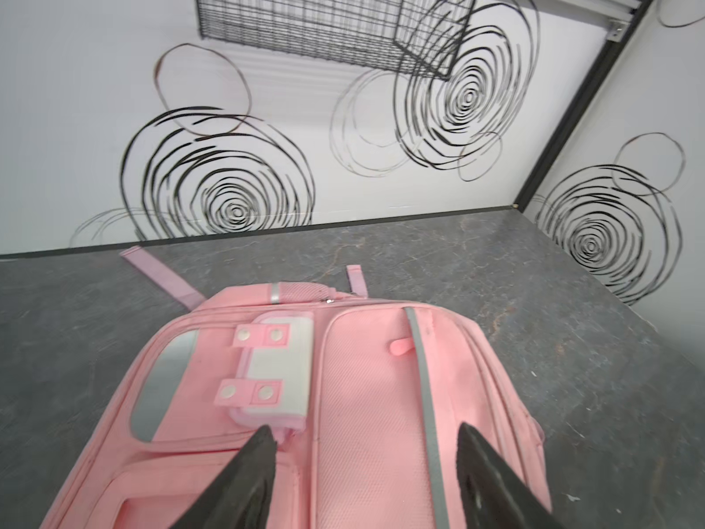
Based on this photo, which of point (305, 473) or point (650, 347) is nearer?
point (305, 473)

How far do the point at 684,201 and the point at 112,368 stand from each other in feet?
3.19

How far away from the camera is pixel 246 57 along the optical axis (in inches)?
17.31

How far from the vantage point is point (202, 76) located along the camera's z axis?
438 millimetres

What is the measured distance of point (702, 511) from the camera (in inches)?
13.29

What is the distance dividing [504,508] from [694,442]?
608 millimetres

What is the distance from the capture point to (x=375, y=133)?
57.7cm

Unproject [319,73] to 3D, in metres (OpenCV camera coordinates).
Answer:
(-0.052, -0.287, 0.484)

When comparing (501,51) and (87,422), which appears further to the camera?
(501,51)

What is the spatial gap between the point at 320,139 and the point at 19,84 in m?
0.38

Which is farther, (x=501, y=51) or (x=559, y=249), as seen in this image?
(x=559, y=249)

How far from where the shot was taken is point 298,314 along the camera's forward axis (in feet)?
1.13

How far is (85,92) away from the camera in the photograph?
40.9cm

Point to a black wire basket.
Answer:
(327, 31)

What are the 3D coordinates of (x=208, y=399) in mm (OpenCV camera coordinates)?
(-131, 115, 276)

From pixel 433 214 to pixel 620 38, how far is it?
49.7 cm

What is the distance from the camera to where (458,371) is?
27.7 cm

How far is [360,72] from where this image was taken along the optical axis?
502mm
